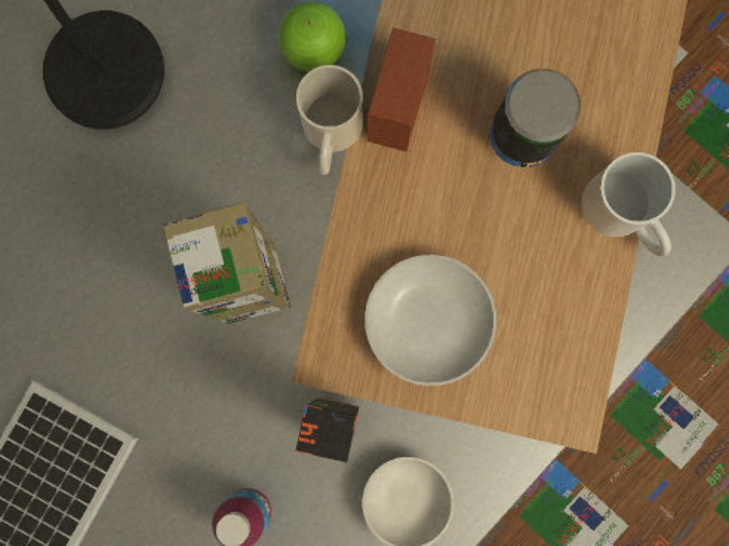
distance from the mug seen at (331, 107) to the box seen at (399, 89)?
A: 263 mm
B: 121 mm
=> B
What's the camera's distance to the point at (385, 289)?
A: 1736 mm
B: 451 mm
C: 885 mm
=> C
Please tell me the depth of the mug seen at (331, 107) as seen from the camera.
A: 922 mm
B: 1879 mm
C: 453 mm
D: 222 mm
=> A
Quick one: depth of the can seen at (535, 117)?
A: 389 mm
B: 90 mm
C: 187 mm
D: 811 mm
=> D
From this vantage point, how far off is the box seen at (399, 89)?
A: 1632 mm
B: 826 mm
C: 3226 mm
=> B
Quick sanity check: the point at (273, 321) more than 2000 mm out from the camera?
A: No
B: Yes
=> A
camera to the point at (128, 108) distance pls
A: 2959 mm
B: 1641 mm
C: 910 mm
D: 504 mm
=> C
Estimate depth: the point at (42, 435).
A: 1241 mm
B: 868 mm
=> B
